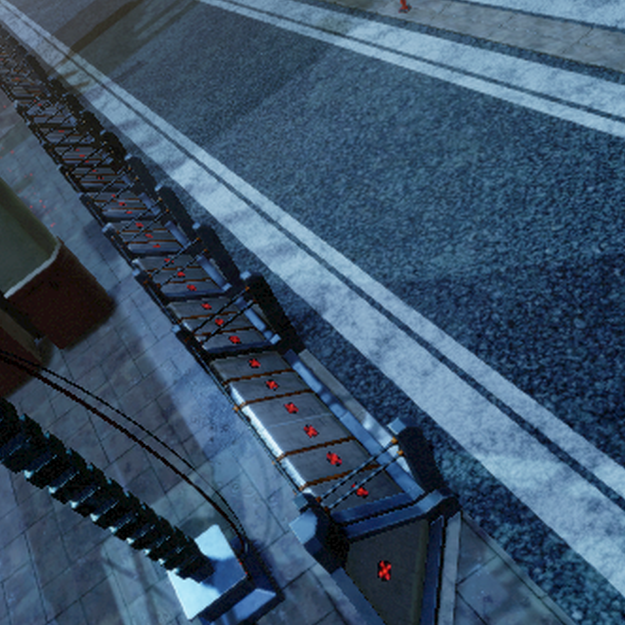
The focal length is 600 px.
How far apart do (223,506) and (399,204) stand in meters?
4.14

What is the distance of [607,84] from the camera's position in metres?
7.70

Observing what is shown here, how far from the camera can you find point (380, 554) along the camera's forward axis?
4315 mm

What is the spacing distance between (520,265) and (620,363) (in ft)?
4.76

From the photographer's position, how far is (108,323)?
27.0 feet

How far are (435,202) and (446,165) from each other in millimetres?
638

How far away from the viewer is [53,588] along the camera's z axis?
5.68 metres

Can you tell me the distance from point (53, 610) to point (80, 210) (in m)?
7.24

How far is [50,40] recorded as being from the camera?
18.1 meters

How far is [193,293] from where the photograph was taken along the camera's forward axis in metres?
6.94

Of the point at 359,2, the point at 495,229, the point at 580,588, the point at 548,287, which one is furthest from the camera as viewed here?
the point at 359,2

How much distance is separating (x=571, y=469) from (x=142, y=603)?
3.90 m

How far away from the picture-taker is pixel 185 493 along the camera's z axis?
5.91 m

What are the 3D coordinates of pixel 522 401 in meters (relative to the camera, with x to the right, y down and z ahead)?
(1.76, 0.79, 5.38)

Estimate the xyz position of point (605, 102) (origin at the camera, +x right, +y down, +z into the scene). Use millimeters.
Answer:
(3144, -2229, 7455)

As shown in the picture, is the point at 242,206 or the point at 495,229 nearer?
the point at 495,229

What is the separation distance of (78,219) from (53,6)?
1368 centimetres

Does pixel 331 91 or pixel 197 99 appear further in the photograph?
pixel 197 99

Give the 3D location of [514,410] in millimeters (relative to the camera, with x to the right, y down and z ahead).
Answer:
(1687, 870, 5342)

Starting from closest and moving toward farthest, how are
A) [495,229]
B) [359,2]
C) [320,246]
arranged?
[495,229], [320,246], [359,2]

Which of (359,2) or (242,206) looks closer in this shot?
(242,206)

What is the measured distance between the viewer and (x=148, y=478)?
6204mm

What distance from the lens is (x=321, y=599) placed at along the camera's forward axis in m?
4.77
